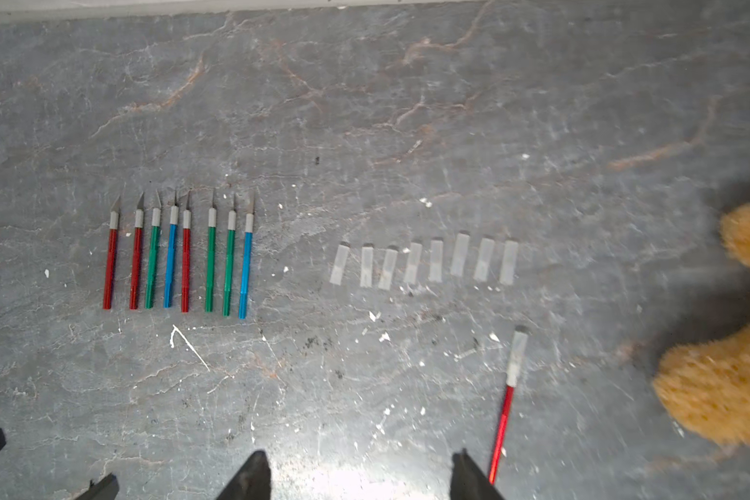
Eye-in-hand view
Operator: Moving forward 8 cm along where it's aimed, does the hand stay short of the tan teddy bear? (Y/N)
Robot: Y
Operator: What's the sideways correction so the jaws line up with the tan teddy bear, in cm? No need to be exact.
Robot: 28 cm to the right
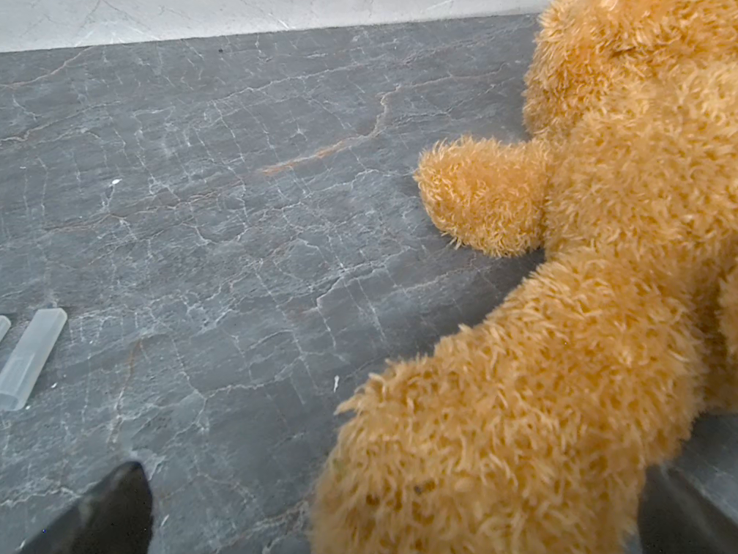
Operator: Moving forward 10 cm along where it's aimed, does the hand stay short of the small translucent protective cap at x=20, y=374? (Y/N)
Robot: N
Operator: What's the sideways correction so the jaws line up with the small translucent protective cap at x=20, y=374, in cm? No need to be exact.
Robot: 15 cm to the left
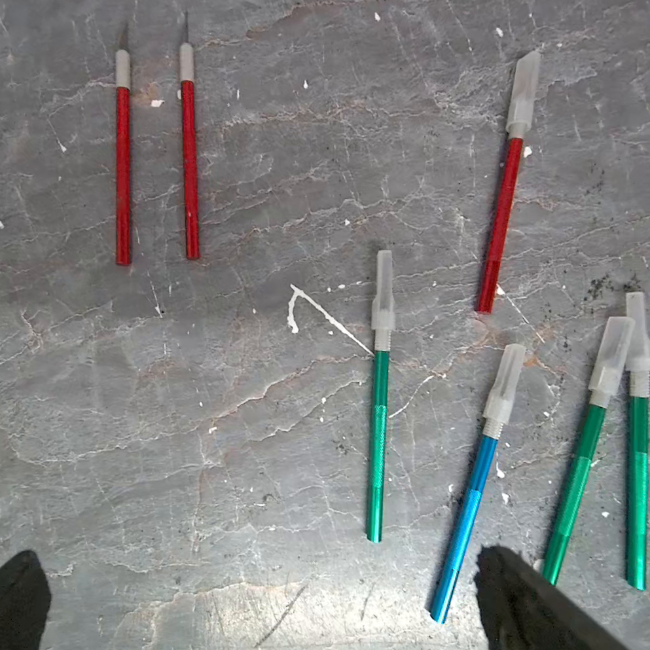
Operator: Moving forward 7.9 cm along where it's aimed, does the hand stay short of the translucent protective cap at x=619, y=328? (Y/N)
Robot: Y
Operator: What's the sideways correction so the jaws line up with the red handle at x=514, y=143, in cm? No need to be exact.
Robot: 14 cm to the right
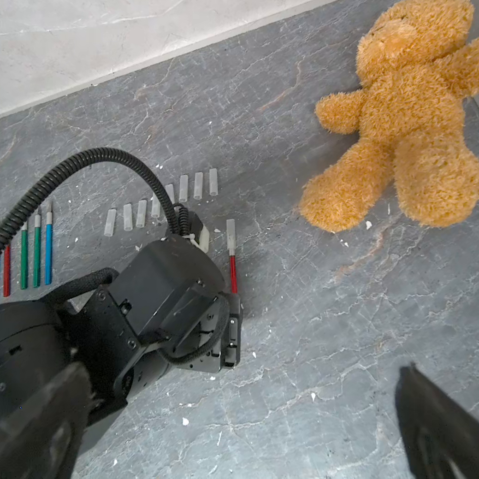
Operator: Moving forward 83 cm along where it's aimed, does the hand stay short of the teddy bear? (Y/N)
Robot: N
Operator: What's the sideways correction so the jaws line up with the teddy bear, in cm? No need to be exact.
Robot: 21 cm to the right
